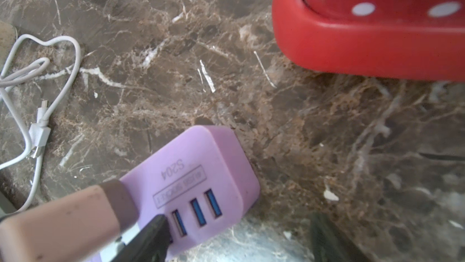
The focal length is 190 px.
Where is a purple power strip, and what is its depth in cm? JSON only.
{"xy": [202, 163], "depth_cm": 9.4}
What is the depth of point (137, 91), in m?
0.159
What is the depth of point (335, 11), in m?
0.067
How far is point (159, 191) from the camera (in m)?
0.101
